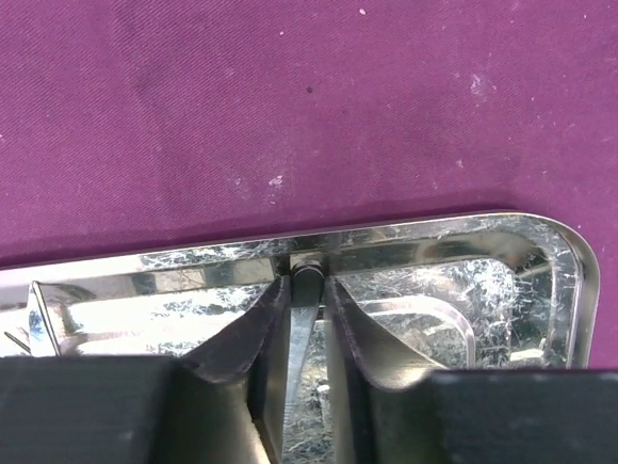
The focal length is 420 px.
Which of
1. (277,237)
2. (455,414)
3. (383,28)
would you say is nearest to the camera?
(455,414)

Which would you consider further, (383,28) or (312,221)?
(312,221)

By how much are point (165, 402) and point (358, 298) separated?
4.88 inches

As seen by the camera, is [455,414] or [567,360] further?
[567,360]

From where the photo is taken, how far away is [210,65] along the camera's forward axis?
0.123 m

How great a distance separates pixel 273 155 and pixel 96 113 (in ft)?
0.183

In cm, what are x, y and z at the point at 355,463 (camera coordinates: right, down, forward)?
(0.7, 3.7, 6.6)

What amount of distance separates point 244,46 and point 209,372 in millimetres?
92

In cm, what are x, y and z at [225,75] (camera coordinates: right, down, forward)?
(-2.5, -4.6, 12.4)

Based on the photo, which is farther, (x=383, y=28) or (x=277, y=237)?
(x=277, y=237)

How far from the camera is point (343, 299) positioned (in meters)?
0.117

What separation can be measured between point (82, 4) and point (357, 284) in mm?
119

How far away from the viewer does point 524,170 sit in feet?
0.436

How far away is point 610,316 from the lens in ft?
0.506

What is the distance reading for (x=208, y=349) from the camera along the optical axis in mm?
83

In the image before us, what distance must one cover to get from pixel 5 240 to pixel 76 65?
2.66 inches

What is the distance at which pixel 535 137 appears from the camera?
129 mm

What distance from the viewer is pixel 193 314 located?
15.4 cm

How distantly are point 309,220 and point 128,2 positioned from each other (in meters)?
0.082

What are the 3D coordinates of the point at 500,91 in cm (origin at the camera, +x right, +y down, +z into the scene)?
(5.7, -4.2, 12.4)

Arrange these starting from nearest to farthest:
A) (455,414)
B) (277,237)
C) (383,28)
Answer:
(455,414), (383,28), (277,237)

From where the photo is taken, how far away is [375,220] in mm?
141

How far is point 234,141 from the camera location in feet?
0.432
